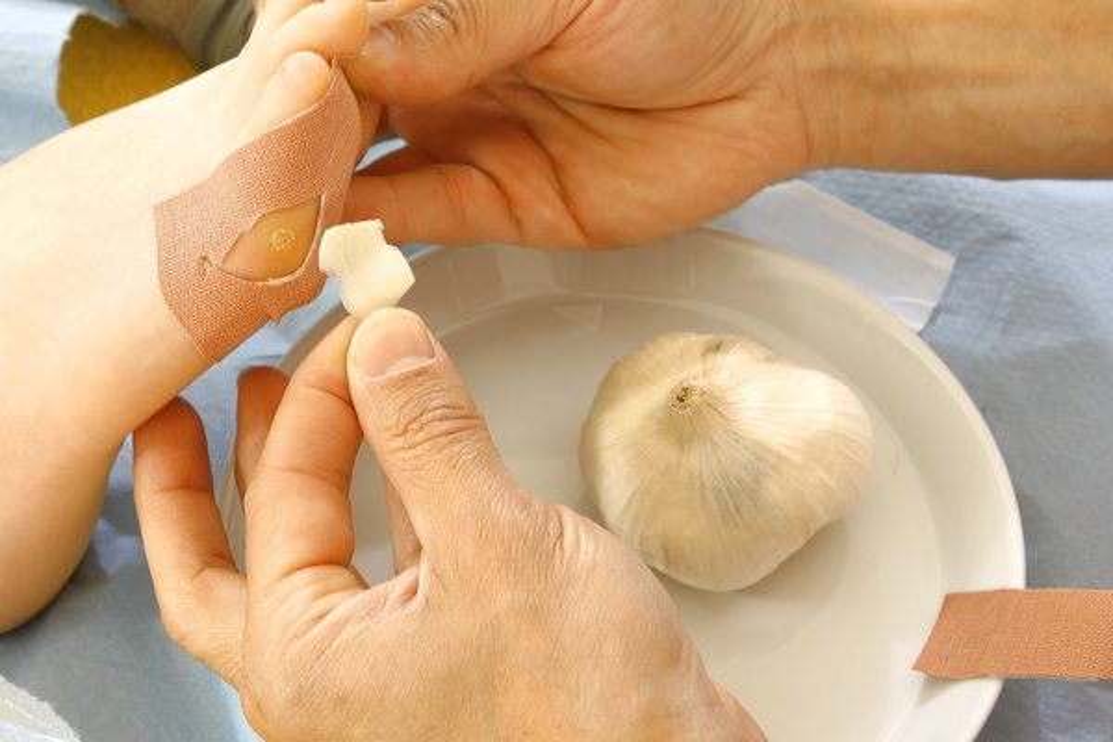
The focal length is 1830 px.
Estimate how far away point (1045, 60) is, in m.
0.474
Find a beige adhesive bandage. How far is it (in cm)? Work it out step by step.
Position in the image: (236, 212)
Endpoints: (184, 327), (347, 86)
Size in the image = √((347 − 184)² + (327 − 86)²) = 291 px
True size ≈ 6.3 cm
Distance = focal length × true size / size in the image = 1830 × 6.3 / 291 = 39.6 cm
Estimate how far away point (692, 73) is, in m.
0.452
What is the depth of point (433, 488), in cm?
35.2
